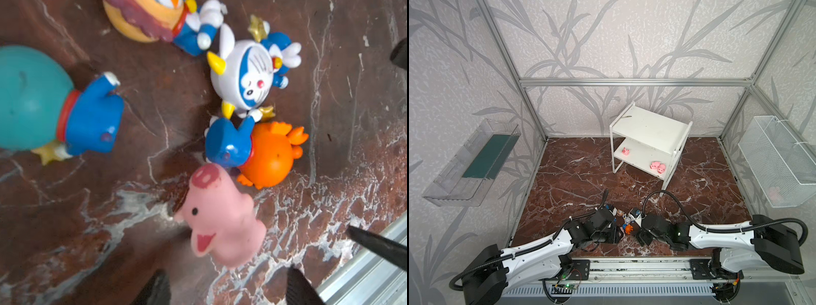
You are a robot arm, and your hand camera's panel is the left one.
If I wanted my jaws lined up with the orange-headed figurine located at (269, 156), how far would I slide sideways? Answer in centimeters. For the orange-headed figurine located at (269, 156): 2.1 cm right.
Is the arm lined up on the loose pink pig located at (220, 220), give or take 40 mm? Yes.
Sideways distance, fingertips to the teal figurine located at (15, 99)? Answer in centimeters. Looks like 5.9 cm left.
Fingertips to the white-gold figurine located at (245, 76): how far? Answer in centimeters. Distance is 7.8 cm.
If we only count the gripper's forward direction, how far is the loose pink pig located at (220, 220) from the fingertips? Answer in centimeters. Roughly 1.4 cm.
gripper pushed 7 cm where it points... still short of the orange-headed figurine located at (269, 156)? No.
